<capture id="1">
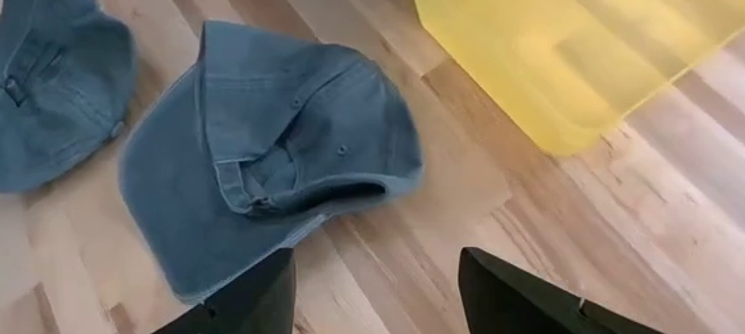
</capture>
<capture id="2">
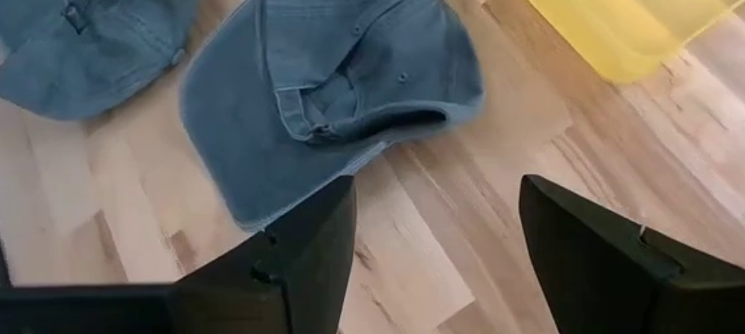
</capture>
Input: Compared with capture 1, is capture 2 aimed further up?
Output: no
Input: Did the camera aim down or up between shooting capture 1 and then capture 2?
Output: down
